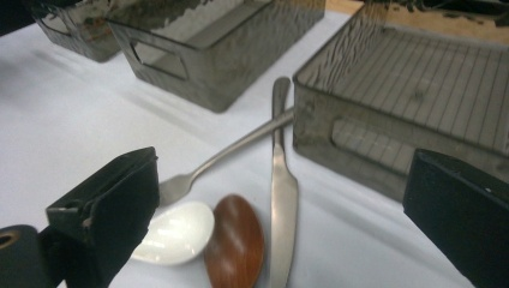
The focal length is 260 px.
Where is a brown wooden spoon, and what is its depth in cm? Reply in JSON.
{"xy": [234, 250], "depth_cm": 17.1}
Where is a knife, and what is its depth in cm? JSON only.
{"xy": [285, 189], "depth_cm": 20.7}
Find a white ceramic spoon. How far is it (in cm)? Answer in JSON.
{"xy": [180, 229], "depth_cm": 18.5}
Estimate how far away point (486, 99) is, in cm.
25.5
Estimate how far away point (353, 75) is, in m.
0.296
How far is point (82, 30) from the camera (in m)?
0.335
